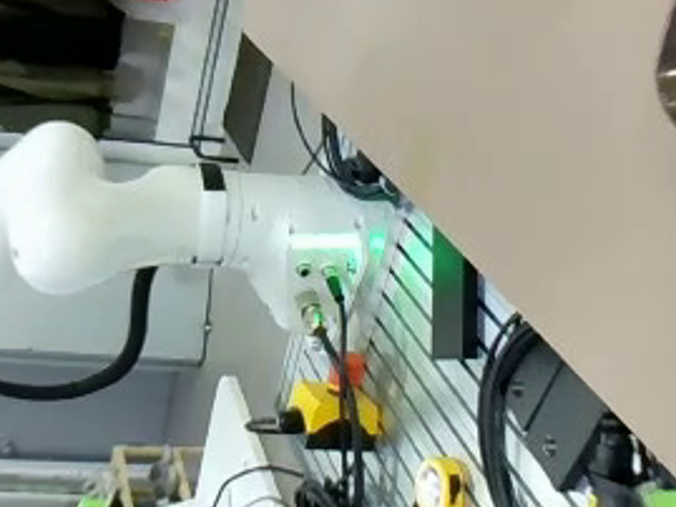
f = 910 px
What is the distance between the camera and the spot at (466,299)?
Approximately 81 cm.
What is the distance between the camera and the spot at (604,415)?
Approximately 61 cm.
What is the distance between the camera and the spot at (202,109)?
Approximately 464 cm.
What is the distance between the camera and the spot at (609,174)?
Approximately 41 cm.
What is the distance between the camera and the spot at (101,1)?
Approximately 421 cm.
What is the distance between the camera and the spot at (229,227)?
Approximately 99 cm.
